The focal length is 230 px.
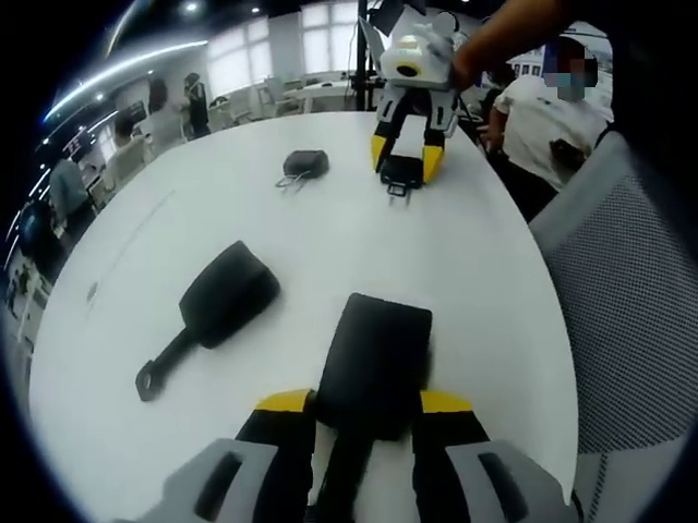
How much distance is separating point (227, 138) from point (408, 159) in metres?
0.556

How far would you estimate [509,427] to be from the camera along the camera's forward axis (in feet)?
0.345

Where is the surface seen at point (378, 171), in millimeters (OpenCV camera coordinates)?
(27, -146, 283)

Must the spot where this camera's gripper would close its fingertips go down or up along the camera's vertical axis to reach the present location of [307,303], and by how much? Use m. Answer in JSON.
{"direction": "up", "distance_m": 0.042}

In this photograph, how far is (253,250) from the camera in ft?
0.657

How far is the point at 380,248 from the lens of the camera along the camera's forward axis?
0.652 ft

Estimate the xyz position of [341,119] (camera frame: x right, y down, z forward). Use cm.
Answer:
(-4.4, -42.8, 50.4)

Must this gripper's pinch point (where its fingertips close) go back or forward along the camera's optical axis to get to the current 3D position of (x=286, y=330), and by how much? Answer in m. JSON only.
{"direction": "forward", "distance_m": 0.037}

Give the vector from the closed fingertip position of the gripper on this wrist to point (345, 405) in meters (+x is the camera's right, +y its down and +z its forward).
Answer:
(-0.010, -0.002, -0.022)

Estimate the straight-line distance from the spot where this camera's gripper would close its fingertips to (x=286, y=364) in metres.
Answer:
0.055

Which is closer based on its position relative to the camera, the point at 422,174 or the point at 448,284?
the point at 448,284

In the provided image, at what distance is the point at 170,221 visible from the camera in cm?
24.5

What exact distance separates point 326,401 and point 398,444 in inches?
2.15

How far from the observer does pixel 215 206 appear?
254 mm

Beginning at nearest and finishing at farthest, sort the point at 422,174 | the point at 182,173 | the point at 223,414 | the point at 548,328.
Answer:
1. the point at 223,414
2. the point at 548,328
3. the point at 422,174
4. the point at 182,173

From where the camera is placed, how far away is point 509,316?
15.6cm

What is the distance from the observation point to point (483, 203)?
25.1 cm

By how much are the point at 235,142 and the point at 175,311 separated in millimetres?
501

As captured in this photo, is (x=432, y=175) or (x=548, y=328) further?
(x=432, y=175)

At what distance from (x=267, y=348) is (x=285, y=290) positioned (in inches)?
1.90

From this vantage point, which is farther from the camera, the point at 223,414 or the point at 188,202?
the point at 188,202

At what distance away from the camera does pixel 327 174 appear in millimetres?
285

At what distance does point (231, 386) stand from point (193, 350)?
0.047 m

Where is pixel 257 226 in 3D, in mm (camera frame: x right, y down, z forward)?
(-105, -58, 222)

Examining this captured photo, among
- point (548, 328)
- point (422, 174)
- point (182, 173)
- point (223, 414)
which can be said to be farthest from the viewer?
point (182, 173)

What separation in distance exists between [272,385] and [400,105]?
0.337 m

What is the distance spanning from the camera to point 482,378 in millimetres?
129
